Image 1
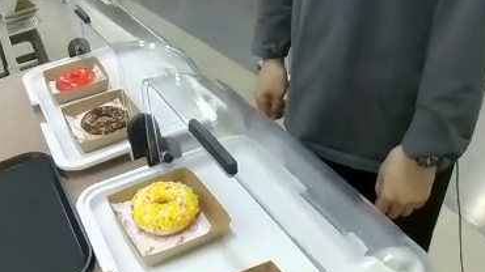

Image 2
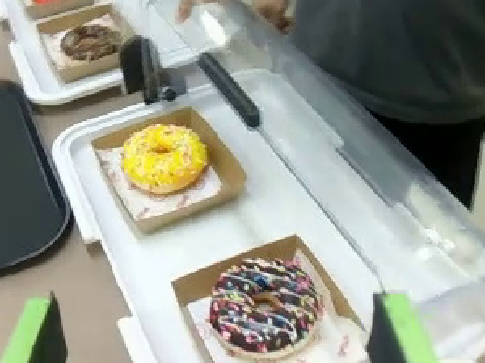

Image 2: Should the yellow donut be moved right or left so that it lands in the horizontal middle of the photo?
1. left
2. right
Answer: 2.
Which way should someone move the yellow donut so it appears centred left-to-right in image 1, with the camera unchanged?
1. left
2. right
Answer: 2.
